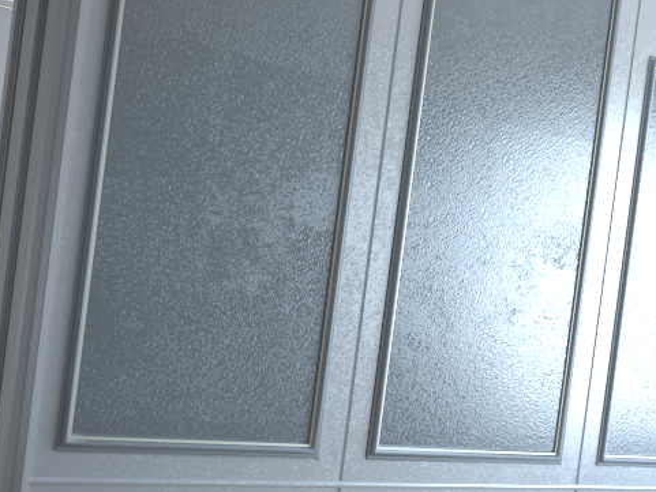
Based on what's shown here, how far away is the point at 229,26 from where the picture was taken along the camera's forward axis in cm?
329

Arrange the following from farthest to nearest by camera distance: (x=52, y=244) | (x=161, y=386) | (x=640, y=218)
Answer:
(x=640, y=218) → (x=161, y=386) → (x=52, y=244)

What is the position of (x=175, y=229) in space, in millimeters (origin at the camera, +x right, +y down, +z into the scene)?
(-405, -42, 3210)

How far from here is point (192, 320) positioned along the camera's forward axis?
325cm

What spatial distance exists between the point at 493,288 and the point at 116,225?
52.7 inches

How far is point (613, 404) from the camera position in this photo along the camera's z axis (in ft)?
13.9

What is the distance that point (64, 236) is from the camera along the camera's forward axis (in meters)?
3.03

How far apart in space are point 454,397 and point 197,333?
97 cm

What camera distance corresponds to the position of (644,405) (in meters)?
4.35

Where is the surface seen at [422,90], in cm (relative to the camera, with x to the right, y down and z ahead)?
(28, -46, 366)

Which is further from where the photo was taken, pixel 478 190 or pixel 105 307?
pixel 478 190

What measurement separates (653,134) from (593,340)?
0.76 metres

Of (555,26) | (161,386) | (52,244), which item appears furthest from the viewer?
(555,26)

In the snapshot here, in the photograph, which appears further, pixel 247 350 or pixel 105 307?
pixel 247 350

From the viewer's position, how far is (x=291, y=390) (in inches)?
136

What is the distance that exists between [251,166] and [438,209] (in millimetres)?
688

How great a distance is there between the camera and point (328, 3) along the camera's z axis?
3468mm

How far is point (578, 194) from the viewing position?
4098mm

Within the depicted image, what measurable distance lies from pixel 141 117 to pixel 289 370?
0.84 meters

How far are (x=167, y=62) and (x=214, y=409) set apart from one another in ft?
3.09

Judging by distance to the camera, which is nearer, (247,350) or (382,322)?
(247,350)

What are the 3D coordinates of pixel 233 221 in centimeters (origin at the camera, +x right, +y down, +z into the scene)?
(-26, -7, 332)

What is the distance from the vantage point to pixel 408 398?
370cm
